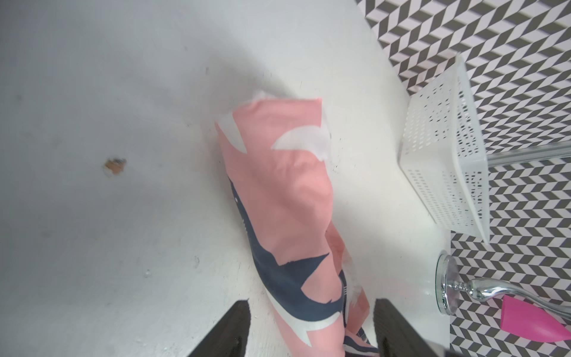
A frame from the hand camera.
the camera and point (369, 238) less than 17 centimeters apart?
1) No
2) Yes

1

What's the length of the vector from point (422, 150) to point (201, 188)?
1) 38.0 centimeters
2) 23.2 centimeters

1

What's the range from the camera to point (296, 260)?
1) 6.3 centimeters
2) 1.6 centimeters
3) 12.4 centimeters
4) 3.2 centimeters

3

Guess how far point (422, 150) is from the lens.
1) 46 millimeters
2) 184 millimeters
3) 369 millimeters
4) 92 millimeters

3

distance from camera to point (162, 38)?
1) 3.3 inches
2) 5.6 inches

2

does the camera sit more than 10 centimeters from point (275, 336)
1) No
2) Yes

2

